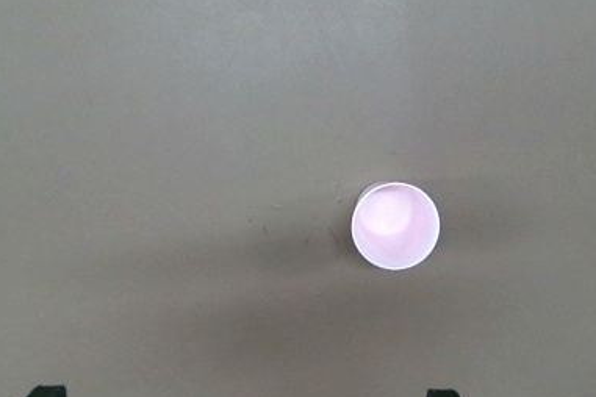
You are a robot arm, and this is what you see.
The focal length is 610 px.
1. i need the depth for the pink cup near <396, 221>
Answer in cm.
59.3cm.
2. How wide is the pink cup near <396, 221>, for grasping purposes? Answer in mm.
81mm.
